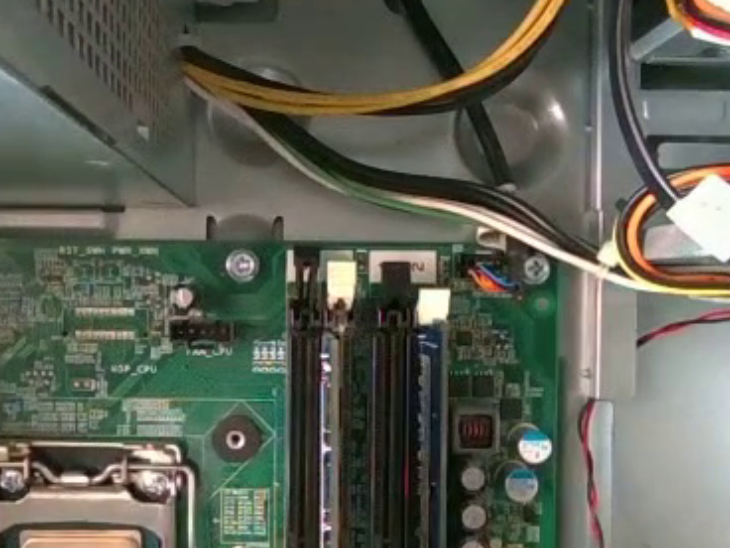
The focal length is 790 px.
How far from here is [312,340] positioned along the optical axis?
0.183 meters

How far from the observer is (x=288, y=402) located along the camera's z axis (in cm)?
18.6

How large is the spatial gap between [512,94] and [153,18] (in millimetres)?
104

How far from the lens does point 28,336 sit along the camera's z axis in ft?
0.623

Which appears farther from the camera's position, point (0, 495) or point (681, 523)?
point (681, 523)

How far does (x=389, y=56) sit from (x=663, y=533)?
14.8 centimetres

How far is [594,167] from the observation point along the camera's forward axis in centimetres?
21.3

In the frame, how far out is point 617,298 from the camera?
21.0 cm

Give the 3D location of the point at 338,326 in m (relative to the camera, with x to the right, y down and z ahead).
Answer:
(-0.006, 0.012, 0.183)

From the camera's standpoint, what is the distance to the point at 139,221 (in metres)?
0.199

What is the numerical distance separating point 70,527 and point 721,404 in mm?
175

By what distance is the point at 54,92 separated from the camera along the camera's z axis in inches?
3.30

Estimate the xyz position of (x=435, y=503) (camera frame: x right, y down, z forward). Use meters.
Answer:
(0.016, 0.053, 0.181)

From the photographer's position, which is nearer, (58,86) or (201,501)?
(58,86)

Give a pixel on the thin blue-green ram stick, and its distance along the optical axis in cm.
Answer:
[441,449], 18.1 cm

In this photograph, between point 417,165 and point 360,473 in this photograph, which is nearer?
point 360,473

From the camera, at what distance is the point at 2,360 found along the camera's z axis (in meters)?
0.189

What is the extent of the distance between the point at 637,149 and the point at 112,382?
13.0 centimetres
